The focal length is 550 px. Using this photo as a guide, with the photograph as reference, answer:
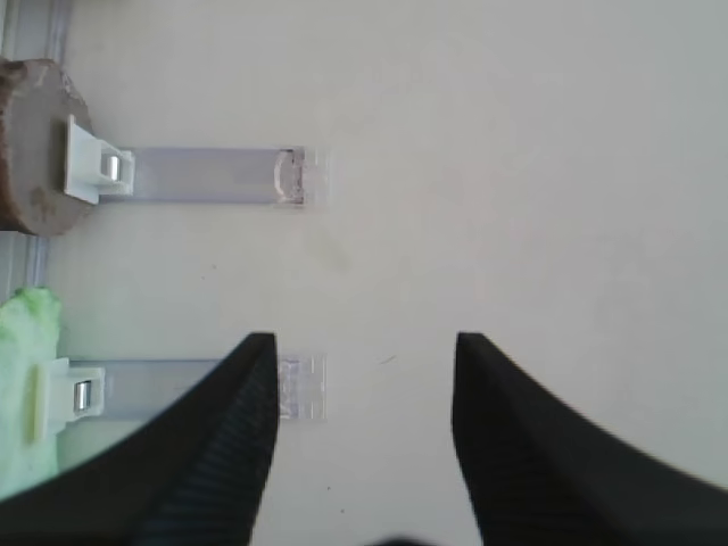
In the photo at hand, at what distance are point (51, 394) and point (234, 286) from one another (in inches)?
4.23

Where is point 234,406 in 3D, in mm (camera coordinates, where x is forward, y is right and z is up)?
(87, -21, -24)

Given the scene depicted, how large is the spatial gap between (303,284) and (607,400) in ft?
0.637

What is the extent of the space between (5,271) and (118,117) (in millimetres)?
112

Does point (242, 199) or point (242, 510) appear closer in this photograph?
point (242, 510)

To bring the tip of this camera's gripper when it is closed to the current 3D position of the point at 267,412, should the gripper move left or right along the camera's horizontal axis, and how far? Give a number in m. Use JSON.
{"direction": "left", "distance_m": 0.019}

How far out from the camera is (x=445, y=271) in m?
0.338

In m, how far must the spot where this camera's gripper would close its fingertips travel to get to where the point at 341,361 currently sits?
0.212

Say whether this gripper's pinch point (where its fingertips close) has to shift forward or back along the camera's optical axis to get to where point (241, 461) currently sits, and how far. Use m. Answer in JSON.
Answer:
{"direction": "back", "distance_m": 0.032}

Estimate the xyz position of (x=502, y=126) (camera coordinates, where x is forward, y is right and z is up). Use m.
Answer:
(0.349, 0.085, 0.081)

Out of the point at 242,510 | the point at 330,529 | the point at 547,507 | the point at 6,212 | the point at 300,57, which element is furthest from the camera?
the point at 300,57

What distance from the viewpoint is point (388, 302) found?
335mm

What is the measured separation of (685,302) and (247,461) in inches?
12.79

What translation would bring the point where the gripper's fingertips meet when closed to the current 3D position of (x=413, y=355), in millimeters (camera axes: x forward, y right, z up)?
(209, 28, -35)

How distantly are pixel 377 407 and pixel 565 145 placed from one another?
19.9 cm

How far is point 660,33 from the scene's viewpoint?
360mm

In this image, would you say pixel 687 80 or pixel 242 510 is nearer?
pixel 242 510

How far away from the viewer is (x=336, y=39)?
1.156 ft

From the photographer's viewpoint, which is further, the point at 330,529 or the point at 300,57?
the point at 300,57

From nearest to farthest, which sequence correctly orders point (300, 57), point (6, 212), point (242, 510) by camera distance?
point (242, 510), point (6, 212), point (300, 57)

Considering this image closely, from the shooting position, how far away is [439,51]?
35.4 cm

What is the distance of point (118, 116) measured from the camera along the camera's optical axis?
0.342 metres

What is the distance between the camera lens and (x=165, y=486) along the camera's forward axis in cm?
6.4

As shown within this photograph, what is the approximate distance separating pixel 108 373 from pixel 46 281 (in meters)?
0.066

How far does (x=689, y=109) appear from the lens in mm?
354

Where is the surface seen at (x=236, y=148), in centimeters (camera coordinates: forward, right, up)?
(34.2, -8.1, 6.6)

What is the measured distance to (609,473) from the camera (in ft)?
0.222
